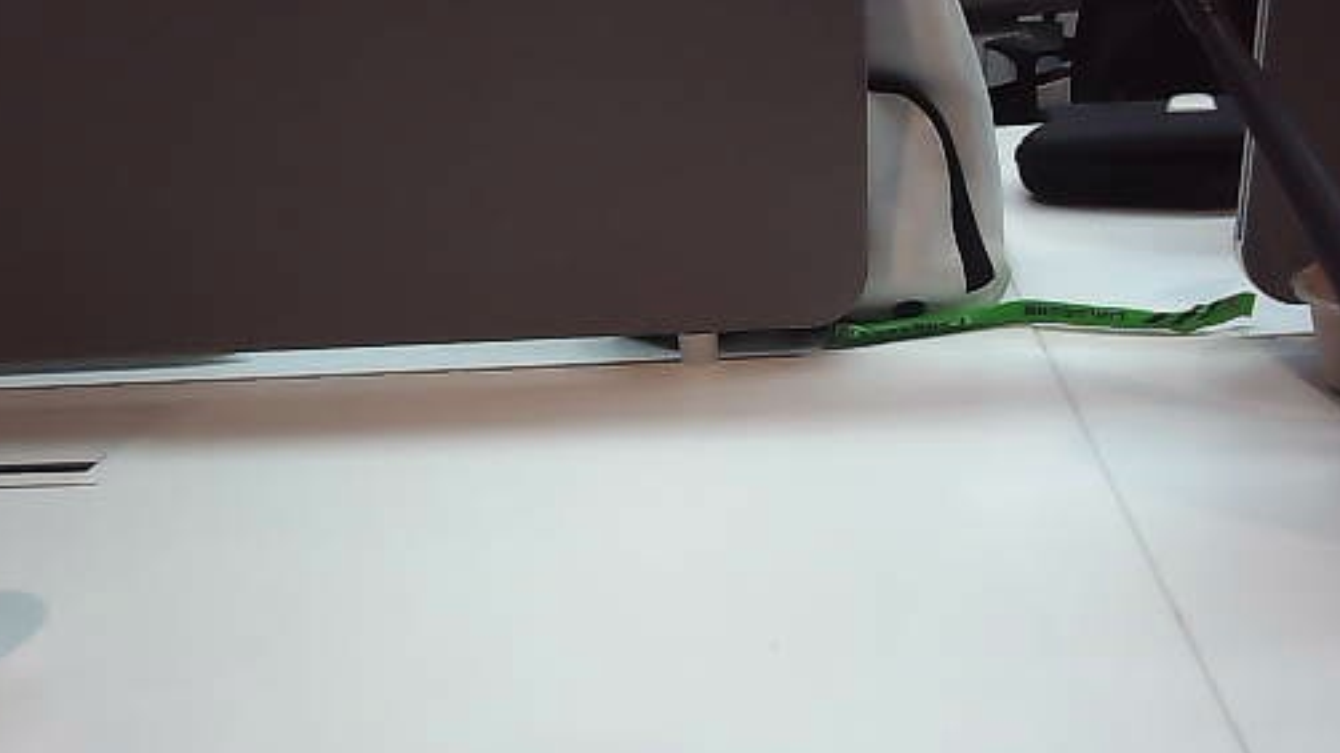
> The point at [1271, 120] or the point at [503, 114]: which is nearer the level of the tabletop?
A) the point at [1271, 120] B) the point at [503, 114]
A) the point at [1271, 120]
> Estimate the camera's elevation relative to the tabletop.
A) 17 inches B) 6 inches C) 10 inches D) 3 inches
C) 10 inches
